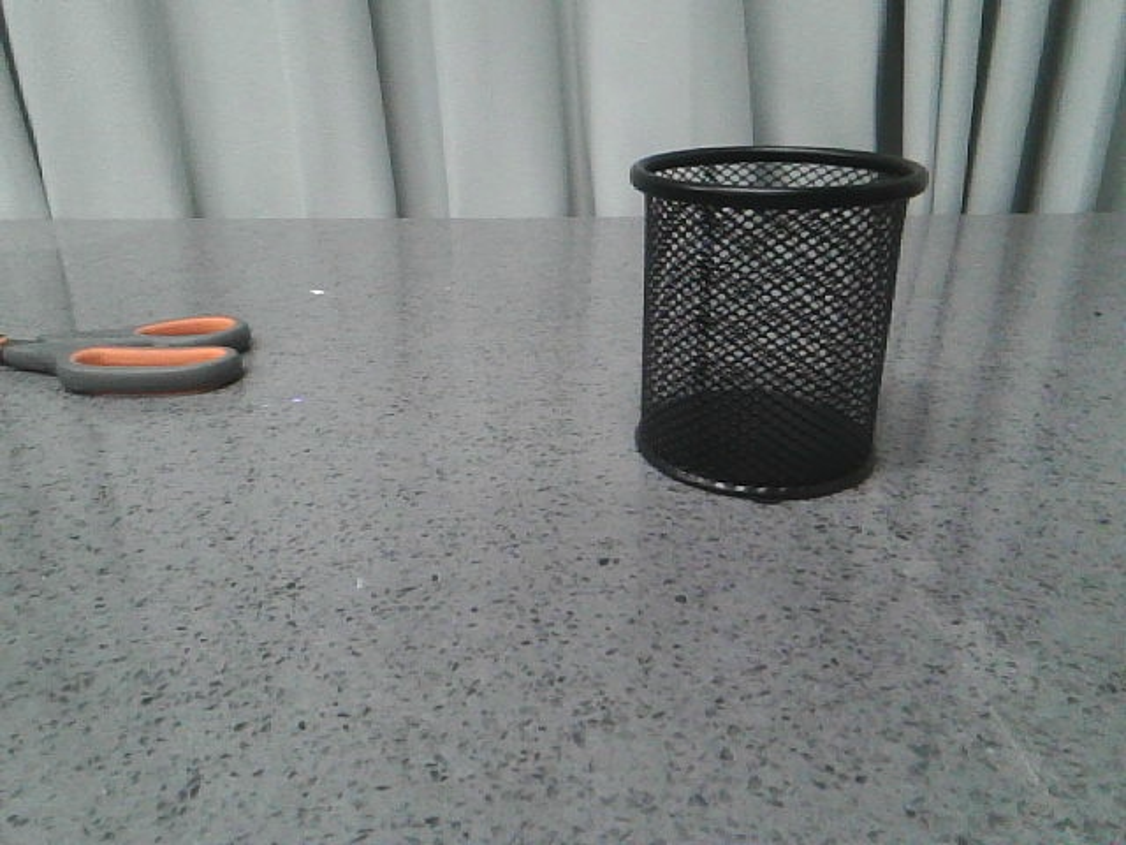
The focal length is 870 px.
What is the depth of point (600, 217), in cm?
69.0
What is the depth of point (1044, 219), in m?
0.693
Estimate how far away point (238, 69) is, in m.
0.674
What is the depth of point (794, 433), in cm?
26.1
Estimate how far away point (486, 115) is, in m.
0.641
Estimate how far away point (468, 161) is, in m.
0.654
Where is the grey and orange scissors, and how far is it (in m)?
(178, 354), 0.374 m
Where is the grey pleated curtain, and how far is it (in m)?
(109, 108), 0.637 m
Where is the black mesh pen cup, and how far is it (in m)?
(769, 310), 0.249 m
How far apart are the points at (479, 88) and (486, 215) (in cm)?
9.2
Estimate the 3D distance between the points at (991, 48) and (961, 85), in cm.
4.4
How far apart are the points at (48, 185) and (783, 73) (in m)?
0.575
